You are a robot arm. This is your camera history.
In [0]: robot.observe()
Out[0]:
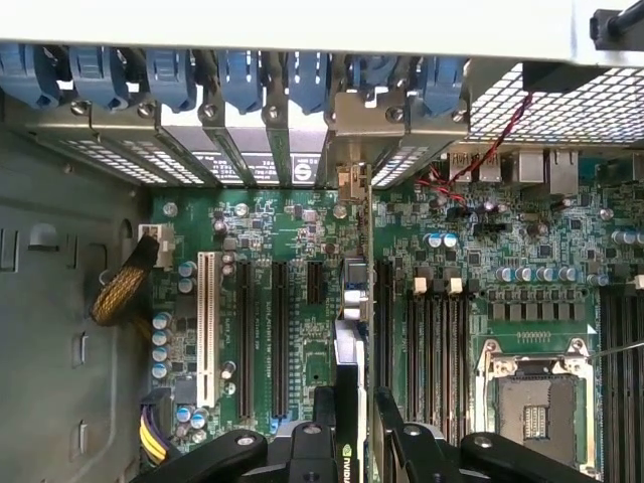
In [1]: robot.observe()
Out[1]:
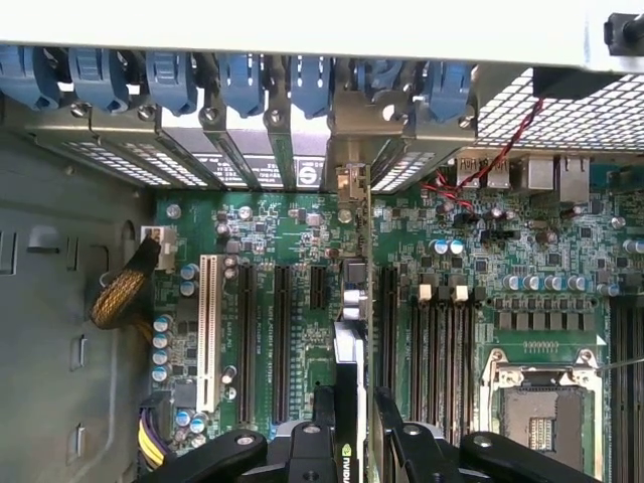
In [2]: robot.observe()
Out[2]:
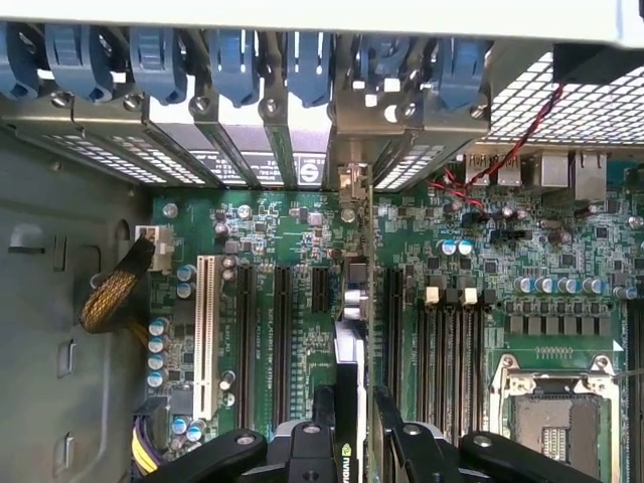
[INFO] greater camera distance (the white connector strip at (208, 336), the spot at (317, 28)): the white connector strip at (208, 336)
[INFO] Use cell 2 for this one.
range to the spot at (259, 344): 22.2 cm
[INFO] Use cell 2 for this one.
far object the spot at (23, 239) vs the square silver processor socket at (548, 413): the square silver processor socket at (548, 413)
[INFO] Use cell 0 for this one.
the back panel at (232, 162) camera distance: 17.8 cm
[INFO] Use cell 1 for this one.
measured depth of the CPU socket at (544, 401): 23.5 cm
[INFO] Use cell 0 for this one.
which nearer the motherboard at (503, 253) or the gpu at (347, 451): the gpu
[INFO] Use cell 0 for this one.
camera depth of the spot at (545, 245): 24.7 cm
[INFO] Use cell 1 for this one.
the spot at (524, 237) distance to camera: 24.1 cm
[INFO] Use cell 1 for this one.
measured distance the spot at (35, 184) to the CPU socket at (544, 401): 28.0 cm
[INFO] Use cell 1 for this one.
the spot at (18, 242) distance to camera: 13.2 cm
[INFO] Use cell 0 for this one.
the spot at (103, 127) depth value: 12.4 cm
